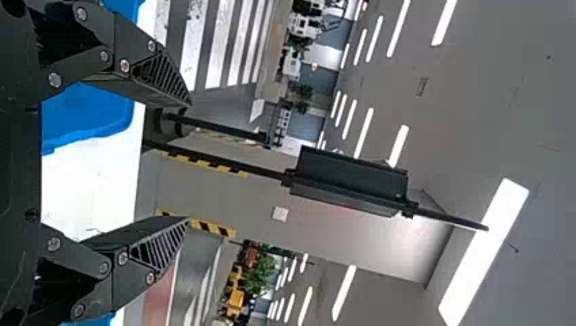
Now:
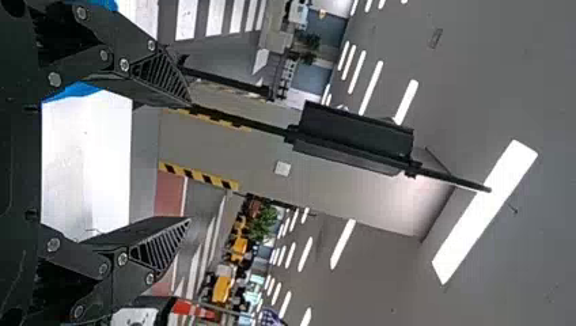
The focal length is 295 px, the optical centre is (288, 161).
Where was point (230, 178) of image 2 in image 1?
[227, 225]
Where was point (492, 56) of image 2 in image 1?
[475, 101]
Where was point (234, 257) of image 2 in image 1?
[230, 312]
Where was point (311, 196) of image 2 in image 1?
[310, 241]
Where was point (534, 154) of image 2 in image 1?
[525, 191]
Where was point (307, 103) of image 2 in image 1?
[303, 148]
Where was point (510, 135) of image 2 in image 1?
[501, 173]
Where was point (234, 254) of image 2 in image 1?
[230, 309]
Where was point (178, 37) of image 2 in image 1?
hidden
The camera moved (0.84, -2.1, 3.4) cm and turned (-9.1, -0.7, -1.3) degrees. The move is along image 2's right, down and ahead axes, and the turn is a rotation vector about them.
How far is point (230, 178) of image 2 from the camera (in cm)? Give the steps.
In image 1: (227, 225)
Lens distortion: small
Without the rotation = (227, 225) rotated by (9.1, 0.7, 1.3) degrees = (231, 176)
Shift in y = 176 - 178 = -2 px, too small to triangulate
Estimated depth: about 278.4 cm
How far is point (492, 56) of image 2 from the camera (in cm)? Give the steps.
In image 1: (475, 101)
Lens distortion: small
Without the rotation = (475, 101) rotated by (9.1, 0.7, 1.3) degrees = (491, 54)
Shift in y = 54 - 56 = -2 px, too small to triangulate
Estimated depth: about 264.1 cm
